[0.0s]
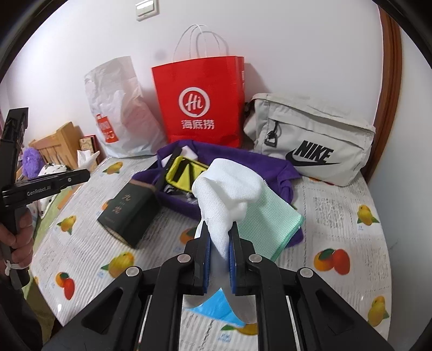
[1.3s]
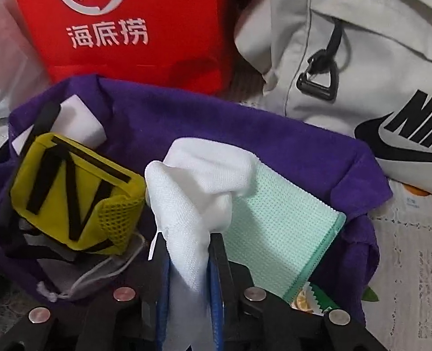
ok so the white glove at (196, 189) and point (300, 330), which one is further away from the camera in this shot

The white glove at (196, 189)

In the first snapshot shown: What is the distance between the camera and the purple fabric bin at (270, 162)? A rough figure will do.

0.40 metres

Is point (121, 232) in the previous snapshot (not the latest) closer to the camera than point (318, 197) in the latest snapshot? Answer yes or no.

No

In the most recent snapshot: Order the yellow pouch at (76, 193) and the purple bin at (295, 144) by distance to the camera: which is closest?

The yellow pouch

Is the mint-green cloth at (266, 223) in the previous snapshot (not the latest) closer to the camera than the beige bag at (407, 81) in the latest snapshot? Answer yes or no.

Yes

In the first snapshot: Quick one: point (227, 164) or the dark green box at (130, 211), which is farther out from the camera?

The dark green box at (130, 211)

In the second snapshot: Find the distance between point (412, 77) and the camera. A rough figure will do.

0.16 metres

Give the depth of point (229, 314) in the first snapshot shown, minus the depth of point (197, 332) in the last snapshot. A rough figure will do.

0.05 metres

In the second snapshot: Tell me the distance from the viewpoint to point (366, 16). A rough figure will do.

0.15 metres

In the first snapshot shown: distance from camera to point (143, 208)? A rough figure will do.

0.29 metres

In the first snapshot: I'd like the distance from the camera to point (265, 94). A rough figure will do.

0.34 metres

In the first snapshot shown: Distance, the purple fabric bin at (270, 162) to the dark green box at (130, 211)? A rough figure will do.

0.33 metres

